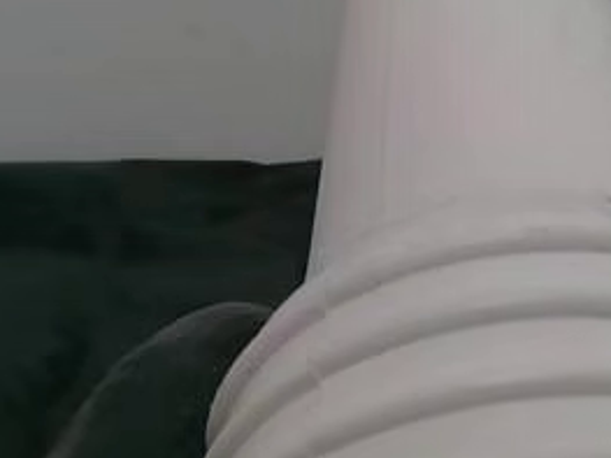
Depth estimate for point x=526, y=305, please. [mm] Approximately 60 millimeters.
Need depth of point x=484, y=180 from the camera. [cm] The depth is 7.1 centimeters.
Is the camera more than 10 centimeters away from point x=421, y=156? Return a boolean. false
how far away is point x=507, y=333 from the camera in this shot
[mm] About 60 millimeters from the camera.
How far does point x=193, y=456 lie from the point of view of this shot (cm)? About 7.0 centimeters from the camera.
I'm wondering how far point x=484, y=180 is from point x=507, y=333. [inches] Straight line: 0.6 inches.
